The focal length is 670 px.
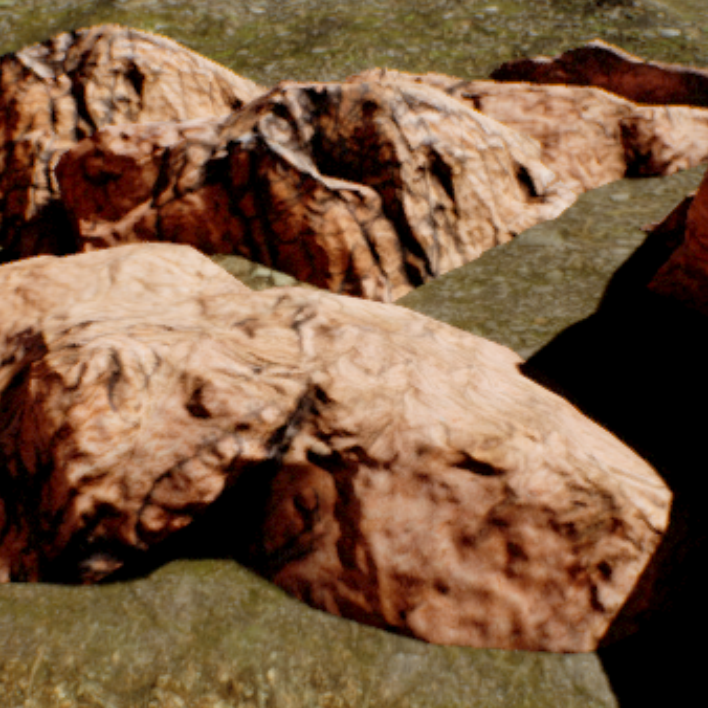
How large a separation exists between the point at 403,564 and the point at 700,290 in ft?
42.2

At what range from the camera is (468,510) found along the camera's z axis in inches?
517

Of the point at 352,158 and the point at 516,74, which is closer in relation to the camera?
the point at 352,158

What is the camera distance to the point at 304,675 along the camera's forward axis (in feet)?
40.4

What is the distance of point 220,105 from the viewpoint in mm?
33642

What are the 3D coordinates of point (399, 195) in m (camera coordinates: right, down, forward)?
(1.57, -5.51, 23.37)

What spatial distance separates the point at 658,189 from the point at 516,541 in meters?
20.4

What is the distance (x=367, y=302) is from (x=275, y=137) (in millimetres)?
8827

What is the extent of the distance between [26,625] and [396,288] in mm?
14822

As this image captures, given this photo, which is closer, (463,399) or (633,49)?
(463,399)

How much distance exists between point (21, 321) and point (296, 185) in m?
9.75

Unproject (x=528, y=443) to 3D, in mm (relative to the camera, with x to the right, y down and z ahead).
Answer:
(3558, 1809, 13605)

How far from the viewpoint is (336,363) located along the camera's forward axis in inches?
607

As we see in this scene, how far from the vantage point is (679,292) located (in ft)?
67.0

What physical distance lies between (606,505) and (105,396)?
10.5 meters

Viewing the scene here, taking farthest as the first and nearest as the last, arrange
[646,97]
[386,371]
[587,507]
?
[646,97] → [386,371] → [587,507]

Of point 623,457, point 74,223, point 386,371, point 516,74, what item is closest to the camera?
point 623,457

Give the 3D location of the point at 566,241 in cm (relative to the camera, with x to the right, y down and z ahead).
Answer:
(792, -417, 2492)

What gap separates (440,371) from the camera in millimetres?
15986

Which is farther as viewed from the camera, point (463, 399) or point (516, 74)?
point (516, 74)

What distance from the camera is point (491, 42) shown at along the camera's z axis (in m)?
47.1

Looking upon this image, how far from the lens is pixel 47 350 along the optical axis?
1636cm

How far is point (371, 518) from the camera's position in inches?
529
